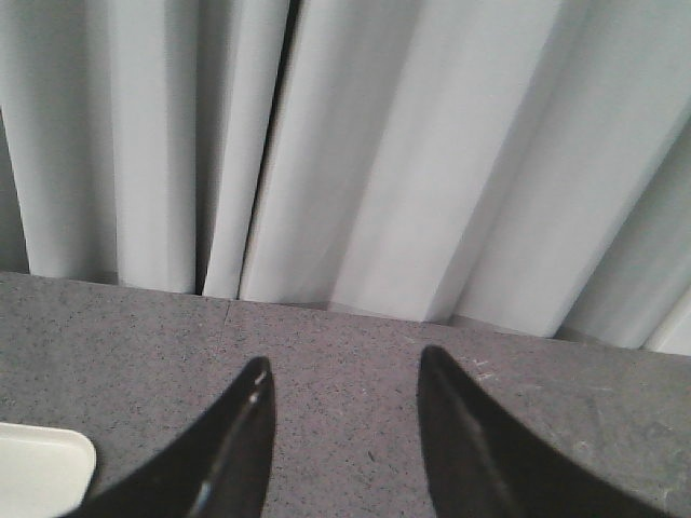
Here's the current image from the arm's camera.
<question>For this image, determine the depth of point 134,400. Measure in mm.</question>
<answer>About 520 millimetres.</answer>
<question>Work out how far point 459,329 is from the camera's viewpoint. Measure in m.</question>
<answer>I'd say 0.683 metres.</answer>
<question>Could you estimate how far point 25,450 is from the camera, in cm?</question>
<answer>Approximately 45.8 centimetres.</answer>
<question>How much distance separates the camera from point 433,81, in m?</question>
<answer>Close to 0.511 metres.</answer>
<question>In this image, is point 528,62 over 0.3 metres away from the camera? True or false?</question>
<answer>true</answer>
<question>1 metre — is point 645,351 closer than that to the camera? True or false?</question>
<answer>true</answer>
